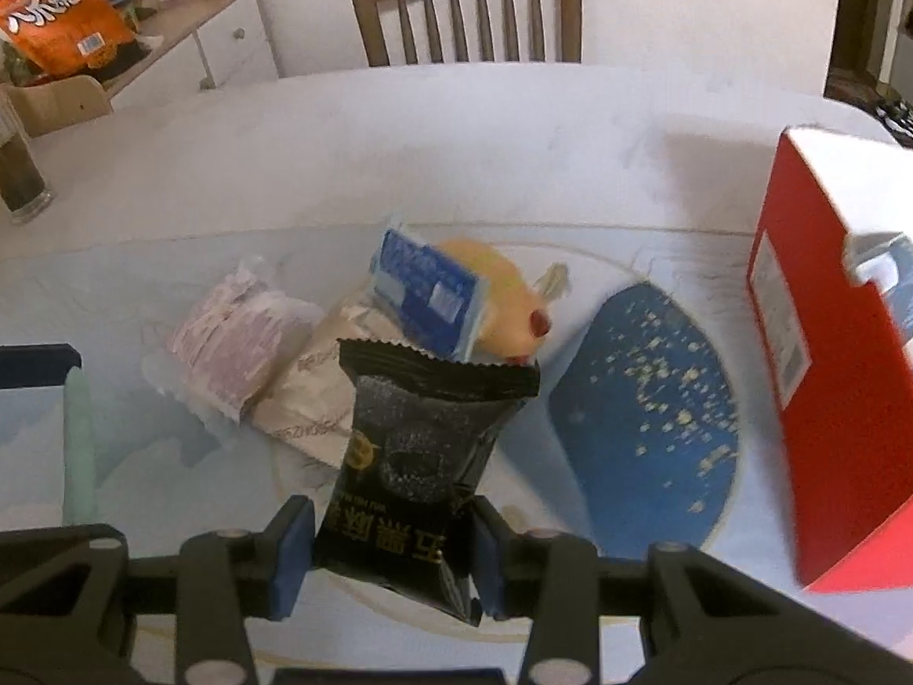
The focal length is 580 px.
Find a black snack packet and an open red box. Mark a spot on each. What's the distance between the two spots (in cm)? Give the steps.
Black snack packet: at (418, 455), depth ≈ 13.3 cm
Open red box: at (849, 385), depth ≈ 18.1 cm
Difference across the image ≈ 17.9 cm
Depth difference = 18.1 − 13.3 = 4.8 cm
Total distance = √(difference across the image² + depth difference²) = √(17.9² + 4.8²) = 18.5 cm
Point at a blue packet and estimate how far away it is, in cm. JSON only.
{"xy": [426, 283], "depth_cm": 28.1}
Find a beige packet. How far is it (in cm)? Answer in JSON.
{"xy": [317, 393], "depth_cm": 28.3}
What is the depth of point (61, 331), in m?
0.400
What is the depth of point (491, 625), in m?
0.224
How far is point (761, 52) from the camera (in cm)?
94.5
